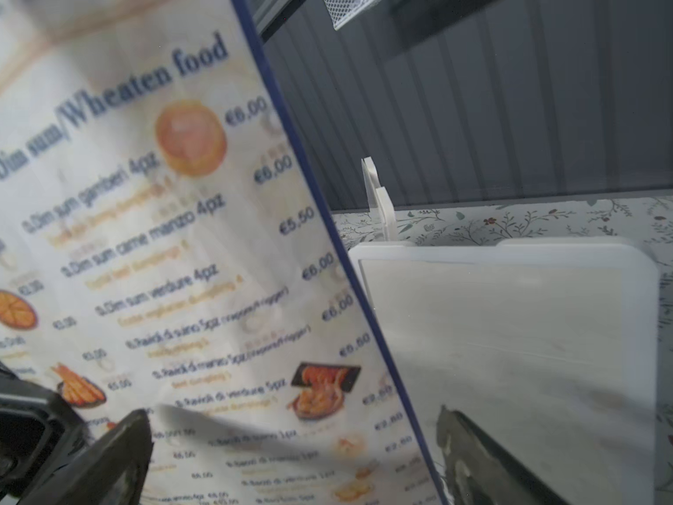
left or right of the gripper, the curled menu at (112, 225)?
left
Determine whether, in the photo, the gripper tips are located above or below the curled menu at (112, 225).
below
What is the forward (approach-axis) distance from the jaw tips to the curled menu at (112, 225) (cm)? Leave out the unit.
0.6
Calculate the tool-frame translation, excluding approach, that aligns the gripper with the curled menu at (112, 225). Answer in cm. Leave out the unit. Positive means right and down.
[-4.7, -6.2]
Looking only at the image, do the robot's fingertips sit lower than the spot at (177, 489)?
no
